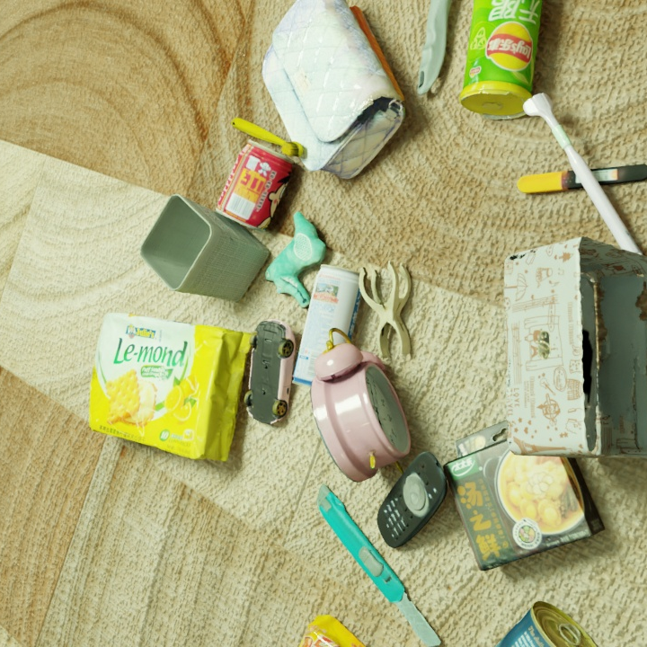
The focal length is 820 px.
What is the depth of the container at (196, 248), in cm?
98.3
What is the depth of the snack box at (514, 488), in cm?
76.3
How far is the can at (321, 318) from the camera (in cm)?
90.4
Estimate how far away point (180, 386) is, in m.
0.991
